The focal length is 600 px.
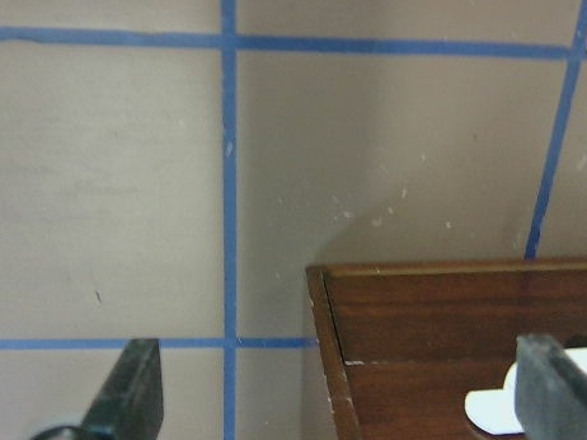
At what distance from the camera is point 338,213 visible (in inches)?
17.62

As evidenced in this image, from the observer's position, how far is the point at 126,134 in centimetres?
40.9

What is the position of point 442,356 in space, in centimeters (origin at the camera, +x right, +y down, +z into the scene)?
(9.1, 8.4, 36.7)

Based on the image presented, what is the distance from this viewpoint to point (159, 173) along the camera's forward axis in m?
0.424

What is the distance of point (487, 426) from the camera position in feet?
1.031

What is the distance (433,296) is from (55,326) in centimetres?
29.3

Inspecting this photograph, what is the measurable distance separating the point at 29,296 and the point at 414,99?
32.5 centimetres

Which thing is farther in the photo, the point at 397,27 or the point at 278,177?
the point at 278,177

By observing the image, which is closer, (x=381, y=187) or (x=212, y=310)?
(x=381, y=187)

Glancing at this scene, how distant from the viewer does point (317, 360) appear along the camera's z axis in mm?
387

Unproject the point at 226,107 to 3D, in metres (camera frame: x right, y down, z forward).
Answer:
(-0.046, -0.078, 0.407)

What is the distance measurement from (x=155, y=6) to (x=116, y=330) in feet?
0.828

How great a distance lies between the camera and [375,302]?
419 mm

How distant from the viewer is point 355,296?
425 millimetres

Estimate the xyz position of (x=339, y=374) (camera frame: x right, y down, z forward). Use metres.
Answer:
(0.027, 0.088, 0.344)

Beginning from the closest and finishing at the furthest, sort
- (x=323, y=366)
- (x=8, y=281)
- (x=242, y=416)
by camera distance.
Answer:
(x=323, y=366)
(x=8, y=281)
(x=242, y=416)

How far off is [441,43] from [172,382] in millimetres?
343

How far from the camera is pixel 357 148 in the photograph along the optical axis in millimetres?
427

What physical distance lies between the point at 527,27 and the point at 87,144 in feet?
1.025

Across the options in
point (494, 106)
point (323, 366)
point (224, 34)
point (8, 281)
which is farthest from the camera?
point (8, 281)

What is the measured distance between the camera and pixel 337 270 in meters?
0.453

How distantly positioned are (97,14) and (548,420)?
351mm

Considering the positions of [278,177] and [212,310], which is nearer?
[278,177]
